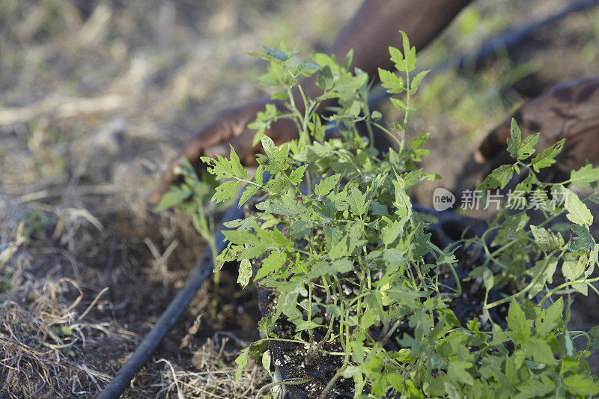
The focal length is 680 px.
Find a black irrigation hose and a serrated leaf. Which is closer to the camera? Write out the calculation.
Black irrigation hose: pixel (168, 316), depth ≈ 75.6 cm
Serrated leaf: pixel (542, 274), depth ≈ 61.9 cm
Compare the depths: 61.9 < 75.6
Answer: serrated leaf
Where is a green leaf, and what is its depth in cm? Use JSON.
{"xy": [517, 323], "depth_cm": 53.5}
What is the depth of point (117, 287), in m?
0.85
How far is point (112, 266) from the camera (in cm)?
88.1
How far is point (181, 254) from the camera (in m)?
0.91
